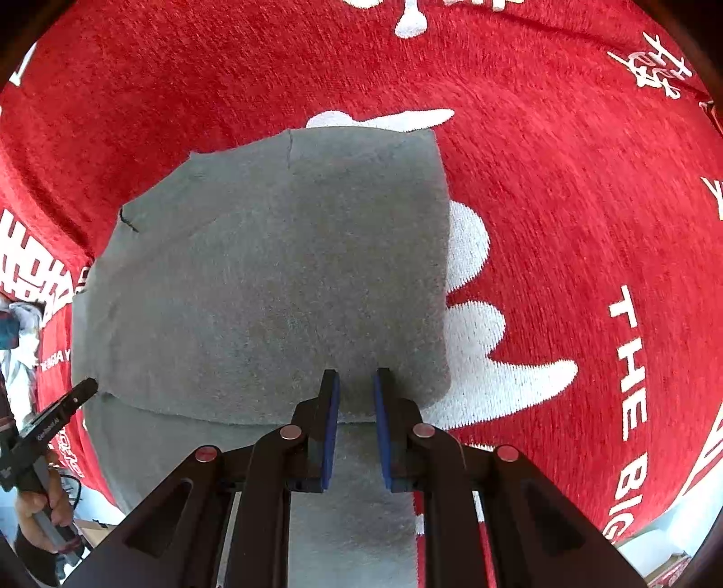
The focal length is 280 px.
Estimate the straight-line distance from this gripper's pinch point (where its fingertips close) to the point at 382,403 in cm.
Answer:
3.5

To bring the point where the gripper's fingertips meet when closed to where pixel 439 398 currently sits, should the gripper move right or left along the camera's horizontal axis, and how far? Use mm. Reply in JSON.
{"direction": "right", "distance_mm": 39}

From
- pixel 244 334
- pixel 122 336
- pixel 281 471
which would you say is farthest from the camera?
pixel 122 336

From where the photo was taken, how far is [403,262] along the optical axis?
13.3cm

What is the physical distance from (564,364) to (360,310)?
112mm

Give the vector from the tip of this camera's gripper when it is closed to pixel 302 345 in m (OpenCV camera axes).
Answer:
(-0.027, -0.018, 0.010)

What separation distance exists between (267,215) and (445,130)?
0.13 m

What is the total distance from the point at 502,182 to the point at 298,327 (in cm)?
14.2

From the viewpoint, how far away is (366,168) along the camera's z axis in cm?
14.8

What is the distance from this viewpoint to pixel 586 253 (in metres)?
0.11

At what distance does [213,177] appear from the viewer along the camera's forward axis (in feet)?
0.62

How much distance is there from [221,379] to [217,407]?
0.02m

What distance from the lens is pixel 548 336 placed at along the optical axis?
119mm

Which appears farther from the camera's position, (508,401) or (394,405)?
(508,401)

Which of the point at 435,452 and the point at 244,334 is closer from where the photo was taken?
the point at 435,452

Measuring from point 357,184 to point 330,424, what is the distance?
0.411 feet

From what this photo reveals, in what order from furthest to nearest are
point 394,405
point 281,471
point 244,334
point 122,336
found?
1. point 122,336
2. point 244,334
3. point 394,405
4. point 281,471

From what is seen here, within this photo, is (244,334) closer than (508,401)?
No

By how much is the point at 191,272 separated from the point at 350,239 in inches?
4.63

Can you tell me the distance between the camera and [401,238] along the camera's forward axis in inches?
5.34

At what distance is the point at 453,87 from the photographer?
0.500 ft

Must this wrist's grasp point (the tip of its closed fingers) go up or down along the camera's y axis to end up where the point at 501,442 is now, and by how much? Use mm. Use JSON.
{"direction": "down", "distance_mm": 31}

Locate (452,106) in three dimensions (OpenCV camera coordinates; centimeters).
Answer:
(6.8, -14.1, 14.9)

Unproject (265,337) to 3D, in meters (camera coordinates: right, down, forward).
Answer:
(-0.048, 0.015, 0.146)

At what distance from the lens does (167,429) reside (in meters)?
0.16

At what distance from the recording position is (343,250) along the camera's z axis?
142mm

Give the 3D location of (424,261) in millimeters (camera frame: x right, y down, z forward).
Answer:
(34, -23, 131)
